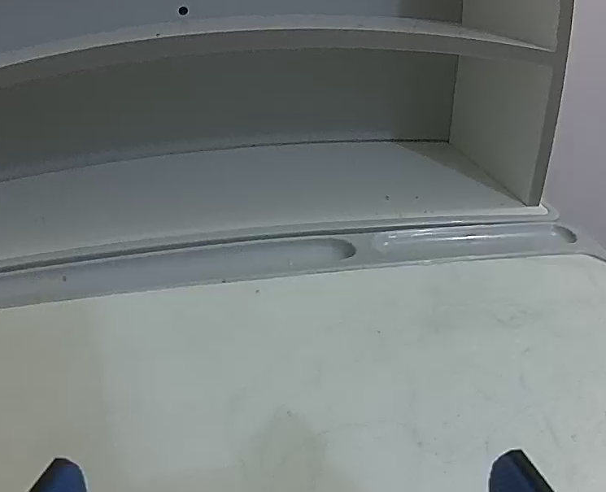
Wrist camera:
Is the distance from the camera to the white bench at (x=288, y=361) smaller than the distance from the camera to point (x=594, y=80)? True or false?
true

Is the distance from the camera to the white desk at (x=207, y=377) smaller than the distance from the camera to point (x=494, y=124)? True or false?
true

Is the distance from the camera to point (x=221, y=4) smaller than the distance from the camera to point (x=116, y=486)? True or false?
false

